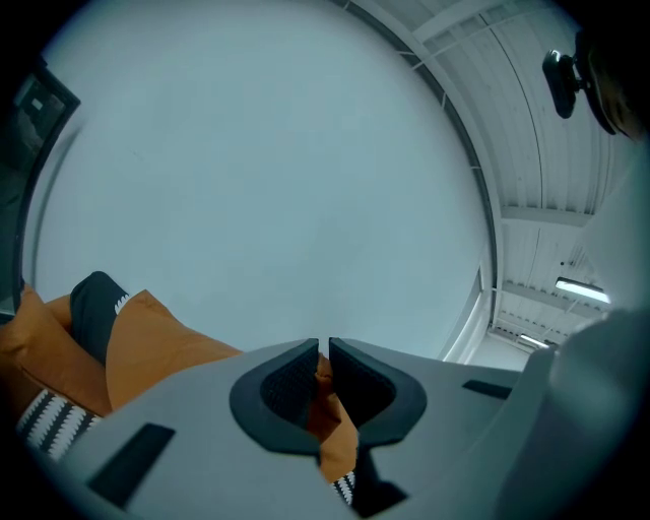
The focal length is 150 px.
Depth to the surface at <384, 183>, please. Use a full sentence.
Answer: The range from the camera to the surface at <384, 183> is 590 millimetres.
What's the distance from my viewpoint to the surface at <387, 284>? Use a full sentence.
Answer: As far as I can tell, the surface at <387, 284> is 689 millimetres from the camera.
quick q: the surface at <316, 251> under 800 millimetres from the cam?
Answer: Yes.
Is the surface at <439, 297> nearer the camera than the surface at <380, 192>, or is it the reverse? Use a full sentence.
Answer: Of the surface at <439, 297> and the surface at <380, 192>, nearest the camera position is the surface at <380, 192>.
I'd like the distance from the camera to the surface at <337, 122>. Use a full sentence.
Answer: From the lens, the surface at <337, 122> is about 463 millimetres away.
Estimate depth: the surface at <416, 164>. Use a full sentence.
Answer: Along the camera's viewing axis, the surface at <416, 164> is 662 millimetres out.
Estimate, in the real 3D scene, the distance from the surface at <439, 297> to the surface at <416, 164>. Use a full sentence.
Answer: A string stretched from the surface at <439, 297> to the surface at <416, 164> would measure 914 millimetres.
